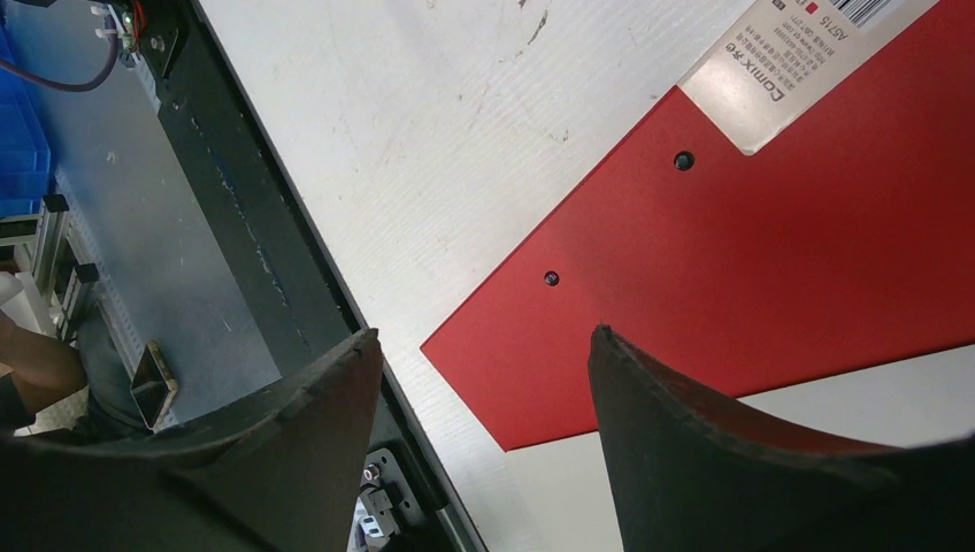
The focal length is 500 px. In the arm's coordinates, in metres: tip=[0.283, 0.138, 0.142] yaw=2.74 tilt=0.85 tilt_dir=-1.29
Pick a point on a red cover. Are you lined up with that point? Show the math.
Red cover: at (773, 263)
Spot straight below the gripper: (620, 269)
Gap right in the image ≈ 0.063 m
Gap up in the image ≈ 0.010 m
Image right, in the arm's axes = (cos(yaw), sin(yaw)) = (cos(2.74), sin(2.74)) = (-0.920, 0.391)
Image up, in the arm's axes = (-sin(yaw), cos(yaw)) = (-0.391, -0.920)
Move = gap right * image right + gap up * image up = 0.063 * (-0.920, 0.391) + 0.010 * (-0.391, -0.920) = (-0.062, 0.015) m
Goal = tip + move = (0.283, 0.138) + (-0.062, 0.015) = (0.221, 0.153) m
Length of the move = sqrt((-0.062)^2 + 0.015^2) = 0.064 m
Lined up (within 0.02 m)? 0.064 >= 0.02, so no
